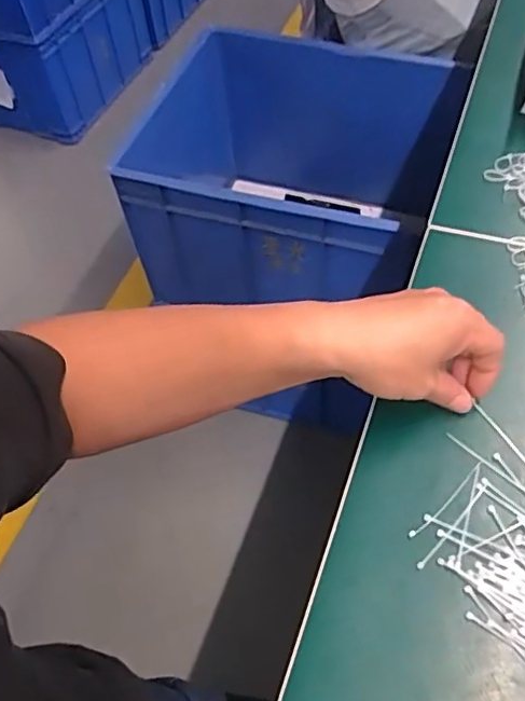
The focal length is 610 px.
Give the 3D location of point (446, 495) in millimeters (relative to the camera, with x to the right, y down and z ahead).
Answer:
(126, 101, 393)

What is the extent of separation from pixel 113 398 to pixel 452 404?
0.768 ft

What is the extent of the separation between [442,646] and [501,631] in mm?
38

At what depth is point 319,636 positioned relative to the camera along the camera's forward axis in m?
0.35

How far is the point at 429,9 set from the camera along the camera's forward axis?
112.4 cm

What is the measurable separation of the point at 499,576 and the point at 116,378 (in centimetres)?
27.1

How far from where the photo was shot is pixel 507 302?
49.9 centimetres

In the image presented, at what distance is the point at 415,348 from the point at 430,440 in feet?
0.28

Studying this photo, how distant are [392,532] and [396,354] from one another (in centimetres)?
11.7

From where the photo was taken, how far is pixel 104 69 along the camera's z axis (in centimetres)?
207.2

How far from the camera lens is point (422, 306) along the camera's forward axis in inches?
15.31

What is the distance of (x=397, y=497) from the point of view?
1.298ft

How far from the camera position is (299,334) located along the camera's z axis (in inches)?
14.93

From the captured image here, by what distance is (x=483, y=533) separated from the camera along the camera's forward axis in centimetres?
37.4

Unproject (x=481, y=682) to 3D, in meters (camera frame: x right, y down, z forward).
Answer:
(0.127, 0.193, 0.318)

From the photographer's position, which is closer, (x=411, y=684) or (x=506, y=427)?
(x=411, y=684)

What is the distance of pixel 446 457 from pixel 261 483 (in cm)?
76.8

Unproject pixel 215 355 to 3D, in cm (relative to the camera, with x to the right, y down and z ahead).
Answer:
(-2.8, 0.7, 38.7)

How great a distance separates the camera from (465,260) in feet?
1.75
